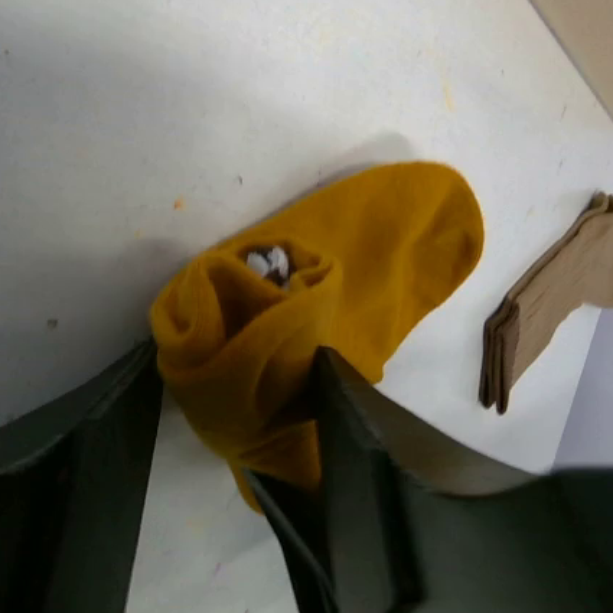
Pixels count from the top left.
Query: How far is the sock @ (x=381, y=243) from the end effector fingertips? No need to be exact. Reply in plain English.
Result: The fingertips are 7 cm from the sock @ (x=381, y=243).
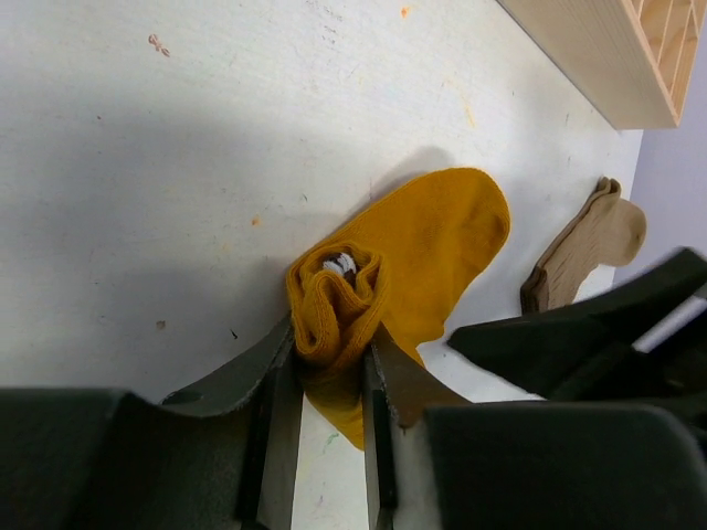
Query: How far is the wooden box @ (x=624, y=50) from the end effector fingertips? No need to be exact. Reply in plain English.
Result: The fingertips are 25 cm from the wooden box @ (x=624, y=50).
